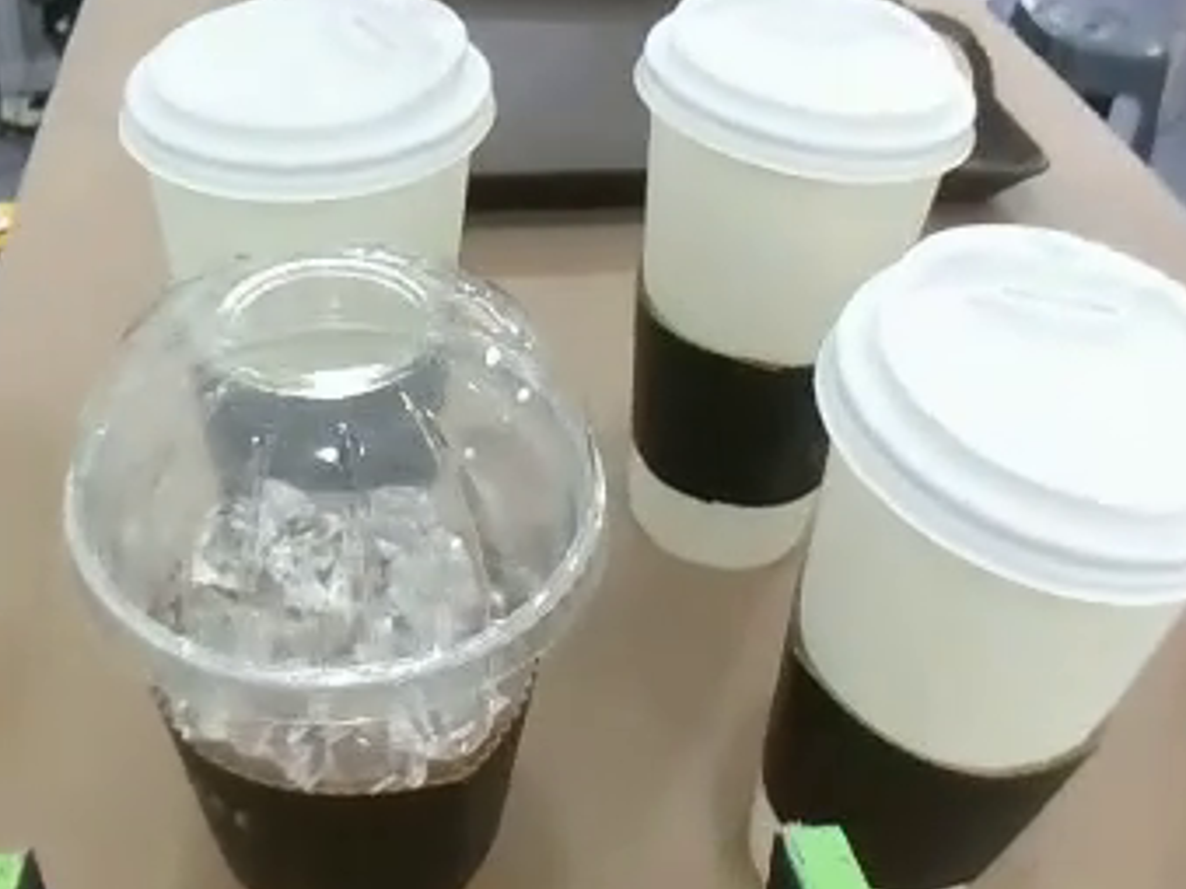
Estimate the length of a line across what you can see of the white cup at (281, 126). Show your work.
Physical size ≈ 8.7 cm
Opposite edges: (120, 133), (491, 118)
Apparent size = √((491 − 120)² + (133 − 118)²) = 371 px
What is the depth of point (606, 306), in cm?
50.6
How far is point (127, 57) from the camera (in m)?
0.650
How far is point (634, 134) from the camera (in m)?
0.606
